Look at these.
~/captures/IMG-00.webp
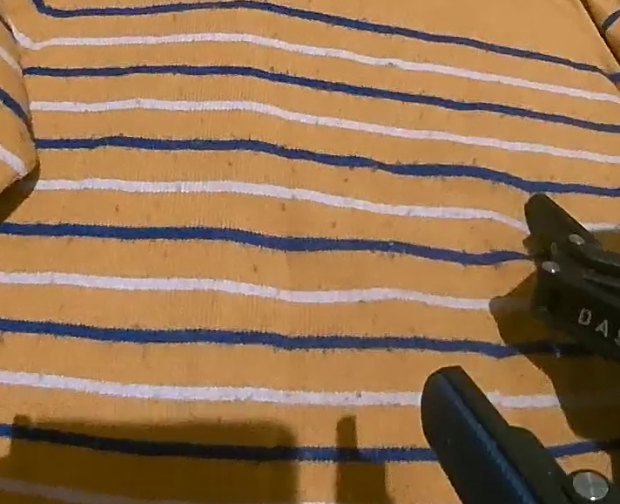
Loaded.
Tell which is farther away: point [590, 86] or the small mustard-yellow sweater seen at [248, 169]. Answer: point [590, 86]
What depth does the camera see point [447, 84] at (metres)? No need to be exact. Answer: 0.25 meters
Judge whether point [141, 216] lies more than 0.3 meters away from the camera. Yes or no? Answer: no
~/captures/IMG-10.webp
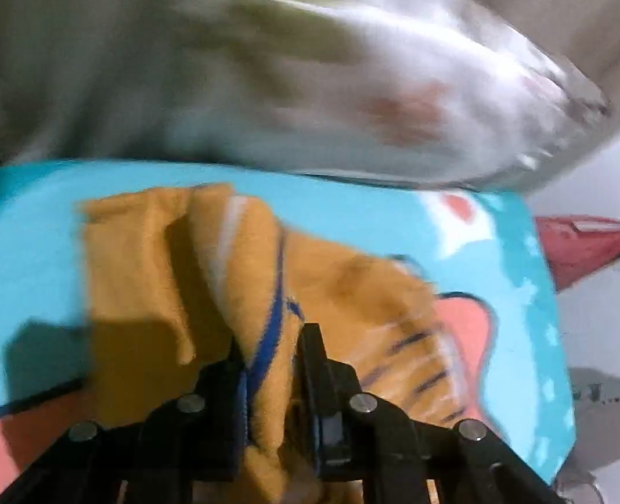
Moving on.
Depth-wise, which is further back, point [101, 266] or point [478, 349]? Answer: point [478, 349]
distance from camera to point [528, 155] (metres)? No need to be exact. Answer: 0.40 meters
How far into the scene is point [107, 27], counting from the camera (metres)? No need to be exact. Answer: 0.16 meters
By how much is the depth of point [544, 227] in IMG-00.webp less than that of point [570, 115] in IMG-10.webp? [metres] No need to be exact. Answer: 0.11 meters
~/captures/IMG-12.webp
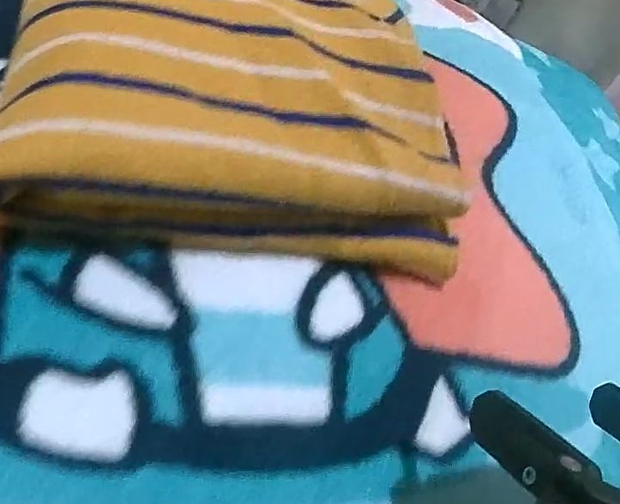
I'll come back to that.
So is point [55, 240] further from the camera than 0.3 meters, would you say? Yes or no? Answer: no
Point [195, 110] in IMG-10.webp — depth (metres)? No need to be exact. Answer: 0.23 meters
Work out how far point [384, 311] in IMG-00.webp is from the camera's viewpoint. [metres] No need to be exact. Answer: 0.21 meters
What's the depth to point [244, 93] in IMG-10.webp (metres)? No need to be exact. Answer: 0.21 meters
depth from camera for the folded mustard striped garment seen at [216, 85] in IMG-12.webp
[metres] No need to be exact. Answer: 0.19 meters
